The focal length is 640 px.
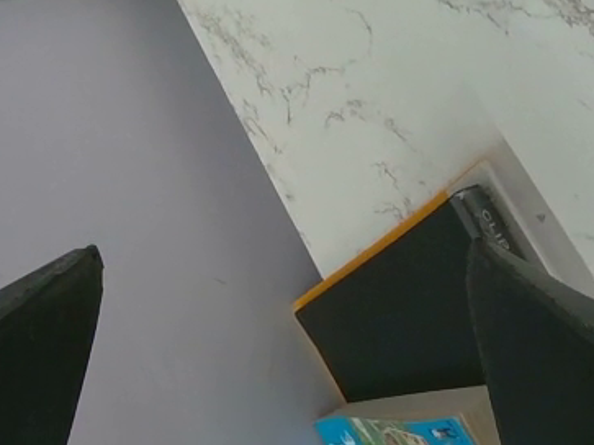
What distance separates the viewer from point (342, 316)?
417mm

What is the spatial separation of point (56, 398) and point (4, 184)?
0.36 m

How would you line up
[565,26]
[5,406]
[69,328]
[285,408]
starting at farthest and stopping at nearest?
[285,408] → [565,26] → [69,328] → [5,406]

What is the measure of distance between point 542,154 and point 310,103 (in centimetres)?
16.1

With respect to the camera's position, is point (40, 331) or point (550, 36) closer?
point (40, 331)

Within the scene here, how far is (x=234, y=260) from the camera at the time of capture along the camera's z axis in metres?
0.49

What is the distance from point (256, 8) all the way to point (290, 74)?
5.1cm

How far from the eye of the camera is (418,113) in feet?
1.05

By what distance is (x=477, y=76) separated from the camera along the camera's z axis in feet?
0.93

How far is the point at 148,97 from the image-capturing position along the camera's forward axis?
1.674 ft

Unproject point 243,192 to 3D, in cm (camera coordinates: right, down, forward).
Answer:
(-4.3, -2.5, 51.3)

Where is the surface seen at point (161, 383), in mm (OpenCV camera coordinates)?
(-90, 106, 433)

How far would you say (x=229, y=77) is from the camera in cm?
45.8

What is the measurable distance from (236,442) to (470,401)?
7.86 inches

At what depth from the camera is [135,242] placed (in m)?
0.46

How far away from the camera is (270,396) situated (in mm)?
460

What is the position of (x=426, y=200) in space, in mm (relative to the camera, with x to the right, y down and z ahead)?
(67, -12, 335)

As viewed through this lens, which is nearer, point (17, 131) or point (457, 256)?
point (457, 256)

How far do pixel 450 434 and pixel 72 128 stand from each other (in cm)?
34.1

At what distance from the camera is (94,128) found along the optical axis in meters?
0.48

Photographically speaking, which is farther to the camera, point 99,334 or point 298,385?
point 298,385

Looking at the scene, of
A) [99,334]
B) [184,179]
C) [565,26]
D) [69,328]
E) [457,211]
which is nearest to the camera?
[69,328]

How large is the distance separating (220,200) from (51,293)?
1.265ft
